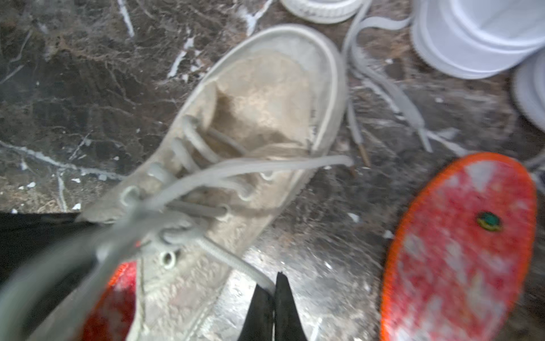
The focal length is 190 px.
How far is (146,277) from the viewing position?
0.297ft

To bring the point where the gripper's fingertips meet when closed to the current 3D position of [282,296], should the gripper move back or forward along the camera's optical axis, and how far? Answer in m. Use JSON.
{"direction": "back", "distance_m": 0.020}

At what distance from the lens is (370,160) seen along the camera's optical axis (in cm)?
14.9

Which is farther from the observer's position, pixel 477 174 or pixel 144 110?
pixel 144 110

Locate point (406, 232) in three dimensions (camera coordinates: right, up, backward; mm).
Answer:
(98, -38, -136)

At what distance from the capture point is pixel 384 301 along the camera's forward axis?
0.13 meters

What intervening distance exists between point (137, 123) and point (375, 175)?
0.685 feet

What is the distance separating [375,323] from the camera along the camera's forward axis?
143 millimetres

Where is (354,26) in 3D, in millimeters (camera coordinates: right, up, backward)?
(66, 108, -149)

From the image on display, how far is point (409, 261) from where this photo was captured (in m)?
0.13

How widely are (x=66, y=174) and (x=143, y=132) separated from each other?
3.35 inches

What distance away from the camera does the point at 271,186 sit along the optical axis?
0.352ft

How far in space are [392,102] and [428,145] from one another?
0.04 m

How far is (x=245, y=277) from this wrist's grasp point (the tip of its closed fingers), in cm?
6.9

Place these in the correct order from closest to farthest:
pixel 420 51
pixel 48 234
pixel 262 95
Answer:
1. pixel 48 234
2. pixel 262 95
3. pixel 420 51

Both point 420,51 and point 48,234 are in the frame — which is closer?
point 48,234

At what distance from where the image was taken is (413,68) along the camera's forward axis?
0.487 ft

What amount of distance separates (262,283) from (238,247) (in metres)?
0.03

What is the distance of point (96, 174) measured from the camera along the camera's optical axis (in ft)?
0.58

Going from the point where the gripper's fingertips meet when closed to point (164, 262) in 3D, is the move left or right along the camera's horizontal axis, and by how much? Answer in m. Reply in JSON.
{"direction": "left", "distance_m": 0.051}

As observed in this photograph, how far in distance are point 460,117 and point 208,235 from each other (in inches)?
7.61

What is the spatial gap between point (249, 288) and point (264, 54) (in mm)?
158

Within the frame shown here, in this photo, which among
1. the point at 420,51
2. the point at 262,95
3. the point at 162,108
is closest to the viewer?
the point at 262,95

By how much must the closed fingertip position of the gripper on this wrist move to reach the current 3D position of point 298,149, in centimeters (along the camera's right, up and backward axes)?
(1.6, 6.4, -1.2)

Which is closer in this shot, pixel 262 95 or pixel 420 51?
pixel 262 95

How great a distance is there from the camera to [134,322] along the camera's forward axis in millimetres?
92

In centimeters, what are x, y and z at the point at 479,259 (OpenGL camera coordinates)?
(13.7, -5.1, -12.4)
